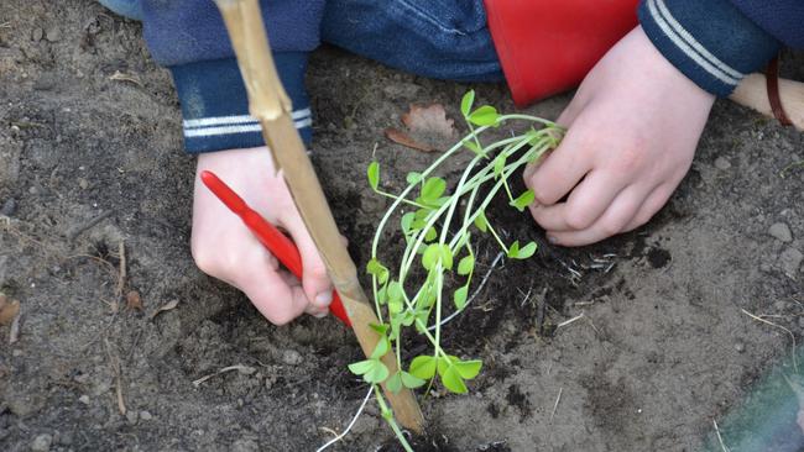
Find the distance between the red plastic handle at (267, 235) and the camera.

56.8cm

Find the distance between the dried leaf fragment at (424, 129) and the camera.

65.0cm

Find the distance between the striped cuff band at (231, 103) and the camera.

61.8cm

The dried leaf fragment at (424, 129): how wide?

2.3cm

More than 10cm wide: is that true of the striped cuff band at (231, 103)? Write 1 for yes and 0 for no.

0

